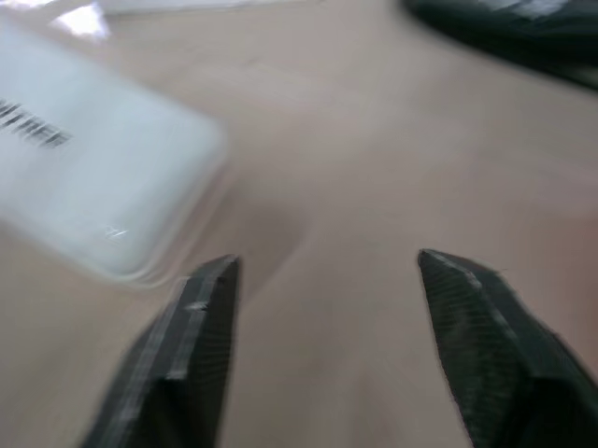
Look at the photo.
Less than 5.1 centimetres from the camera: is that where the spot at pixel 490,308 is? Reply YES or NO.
NO.
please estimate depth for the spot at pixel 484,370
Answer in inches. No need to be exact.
The spot at pixel 484,370 sits about 3 inches away.
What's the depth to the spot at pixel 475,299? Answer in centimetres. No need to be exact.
The depth is 7 centimetres.
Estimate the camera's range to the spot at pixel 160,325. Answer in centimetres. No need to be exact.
Roughly 7 centimetres.
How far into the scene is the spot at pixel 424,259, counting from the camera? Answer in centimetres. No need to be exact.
Around 10 centimetres.
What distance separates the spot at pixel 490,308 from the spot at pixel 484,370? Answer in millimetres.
Best guess: 12 millimetres.
